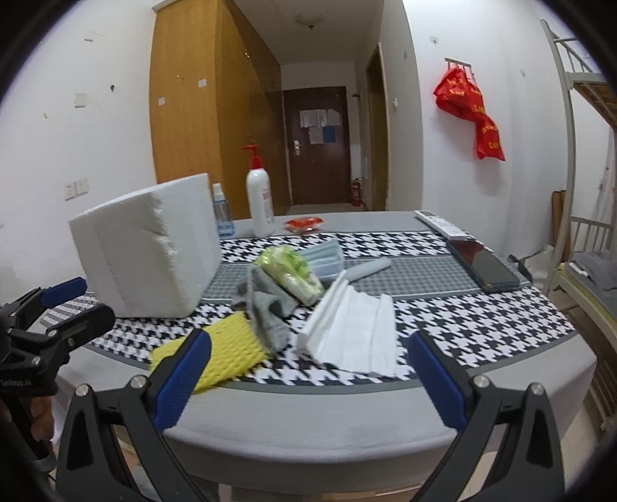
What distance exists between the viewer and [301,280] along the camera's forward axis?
0.892ft

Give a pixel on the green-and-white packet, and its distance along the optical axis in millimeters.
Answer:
(291, 270), 274 millimeters

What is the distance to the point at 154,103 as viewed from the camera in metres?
1.17

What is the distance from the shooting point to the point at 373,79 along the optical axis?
2.07 metres

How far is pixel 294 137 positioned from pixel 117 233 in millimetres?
3882

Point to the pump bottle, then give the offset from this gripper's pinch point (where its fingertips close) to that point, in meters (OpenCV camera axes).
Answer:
[260, 201], offset (-0.101, -0.163, 0.340)

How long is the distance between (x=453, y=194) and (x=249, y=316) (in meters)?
1.47

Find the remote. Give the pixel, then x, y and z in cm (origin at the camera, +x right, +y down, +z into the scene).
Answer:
(440, 224), at (28.9, -8.4, 46.0)

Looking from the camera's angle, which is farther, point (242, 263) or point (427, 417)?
point (242, 263)

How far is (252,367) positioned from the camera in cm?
19.9

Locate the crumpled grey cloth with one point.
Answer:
(270, 309)

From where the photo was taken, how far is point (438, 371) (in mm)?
75

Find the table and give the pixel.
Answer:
(309, 421)

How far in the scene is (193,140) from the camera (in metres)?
1.32

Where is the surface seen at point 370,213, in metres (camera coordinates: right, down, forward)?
(0.164, -0.132, 0.613)

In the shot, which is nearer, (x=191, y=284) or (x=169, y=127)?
(x=191, y=284)

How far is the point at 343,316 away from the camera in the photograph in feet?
0.82

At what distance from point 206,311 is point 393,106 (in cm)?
198.6

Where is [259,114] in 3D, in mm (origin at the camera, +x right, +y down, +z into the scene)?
(-531, -1584, 2122)

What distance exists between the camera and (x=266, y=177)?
469 mm

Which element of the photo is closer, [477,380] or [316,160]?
[477,380]

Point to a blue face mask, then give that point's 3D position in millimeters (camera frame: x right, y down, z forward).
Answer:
(324, 257), at (20, -7, 305)

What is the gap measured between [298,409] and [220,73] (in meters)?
1.85
